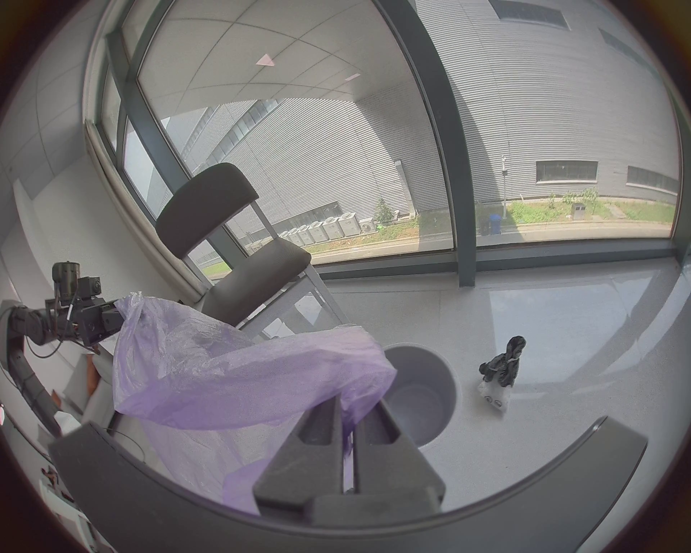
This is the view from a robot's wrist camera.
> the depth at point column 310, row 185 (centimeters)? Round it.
Close to 79 cm.
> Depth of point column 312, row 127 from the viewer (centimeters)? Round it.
Around 60 cm.
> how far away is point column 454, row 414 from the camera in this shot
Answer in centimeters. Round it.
Depth: 25 cm.
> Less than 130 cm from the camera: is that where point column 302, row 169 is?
Yes.
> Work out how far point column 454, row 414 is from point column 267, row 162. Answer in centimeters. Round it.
About 109 cm apart.
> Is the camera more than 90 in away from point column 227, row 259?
No.
